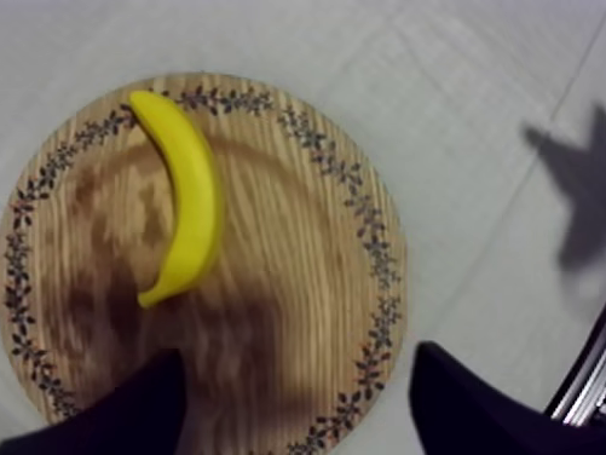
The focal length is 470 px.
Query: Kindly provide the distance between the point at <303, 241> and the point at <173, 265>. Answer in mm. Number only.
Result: 94
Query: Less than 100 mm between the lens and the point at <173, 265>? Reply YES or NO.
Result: NO
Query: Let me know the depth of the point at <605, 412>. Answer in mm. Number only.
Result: 384
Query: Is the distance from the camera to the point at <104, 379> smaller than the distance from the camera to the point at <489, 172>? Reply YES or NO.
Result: YES
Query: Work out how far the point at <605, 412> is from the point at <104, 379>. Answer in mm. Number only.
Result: 474
